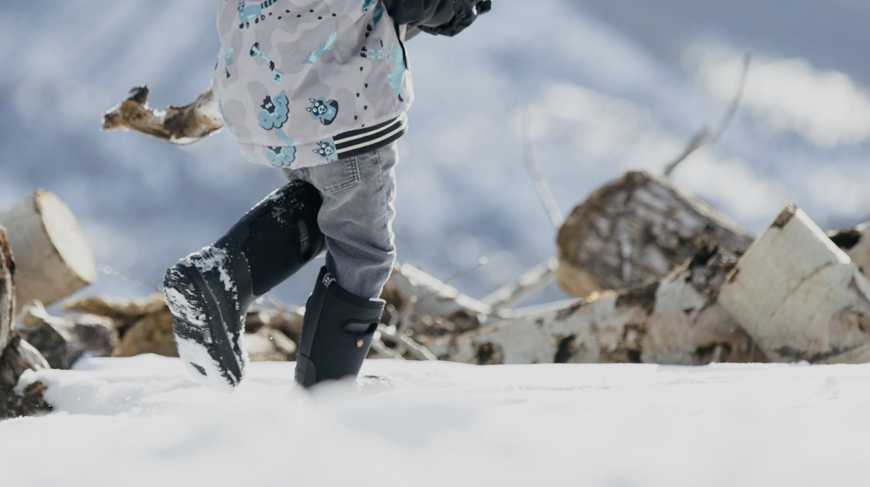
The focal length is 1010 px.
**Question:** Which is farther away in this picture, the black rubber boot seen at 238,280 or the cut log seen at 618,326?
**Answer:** The cut log is farther.

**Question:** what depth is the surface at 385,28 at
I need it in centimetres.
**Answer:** It's about 135.0 cm away.

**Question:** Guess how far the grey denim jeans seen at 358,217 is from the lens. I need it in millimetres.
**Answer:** Its depth is about 1416 mm.

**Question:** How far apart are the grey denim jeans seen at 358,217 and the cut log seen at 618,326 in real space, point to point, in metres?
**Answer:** Estimated: 0.949 m.

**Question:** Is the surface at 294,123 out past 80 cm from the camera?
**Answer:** yes

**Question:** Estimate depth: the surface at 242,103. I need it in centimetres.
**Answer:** Close to 138.5 cm.

